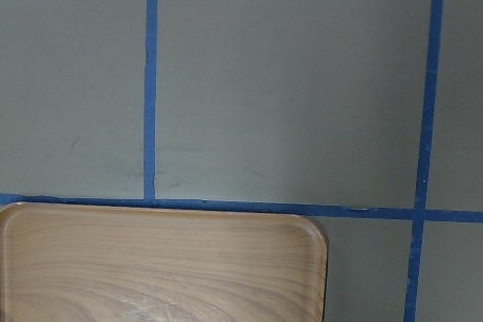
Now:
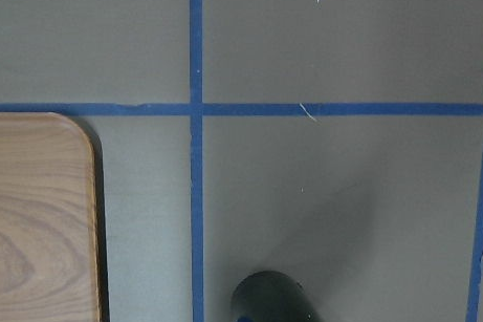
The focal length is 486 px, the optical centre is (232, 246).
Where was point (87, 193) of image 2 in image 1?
[315, 286]
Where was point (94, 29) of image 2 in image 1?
[334, 143]
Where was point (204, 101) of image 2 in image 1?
[427, 207]
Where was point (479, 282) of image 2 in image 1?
out of view
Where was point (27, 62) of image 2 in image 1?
[271, 168]
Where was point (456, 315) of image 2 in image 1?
out of view
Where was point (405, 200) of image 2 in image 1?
out of view
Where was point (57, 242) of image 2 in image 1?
out of view
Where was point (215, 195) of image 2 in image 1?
[429, 293]
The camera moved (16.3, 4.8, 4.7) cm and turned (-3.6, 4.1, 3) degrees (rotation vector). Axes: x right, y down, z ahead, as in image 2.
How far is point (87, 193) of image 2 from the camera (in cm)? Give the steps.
Match in image 1: (315, 286)
Lens distortion: small
Without the rotation = (315, 286) rotated by (3.6, -4.1, -3) degrees = (281, 252)
Parallax in x = 281 − 87 = 194 px
Pixels from centre = 281 − 232 = 49 px
Depth = (focal length × move right − pixels from centre × move ahead) / parallax = (486 × 16.3 − 49 × 4.7) / 194 = (7921.8 − 230.3) / 194 = 7691.5 / 194 = 39.6 cm
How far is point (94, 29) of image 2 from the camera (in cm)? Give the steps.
Match in image 1: (334, 143)
Lens distortion: small
Without the rotation = (334, 143) rotated by (3.6, -4.1, -3) degrees = (293, 108)
Parallax in x = 293 − 94 = 199 px
Pixels from centre = 293 − 232 = 61 px
Depth = (focal length × move right − pixels from centre × move ahead) / parallax = (486 × 16.3 − 61 × 4.7) / 199 = (7921.8 − 286.7) / 199 = 7635.1 / 199 = 38.4 cm
